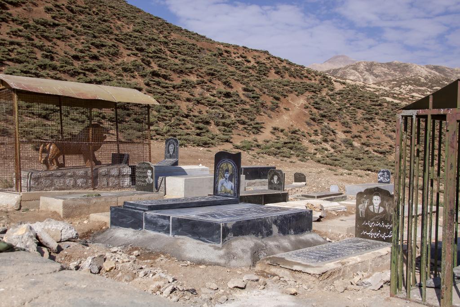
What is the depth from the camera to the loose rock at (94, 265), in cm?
615.6
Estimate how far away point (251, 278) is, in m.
6.20
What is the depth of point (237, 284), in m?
5.89
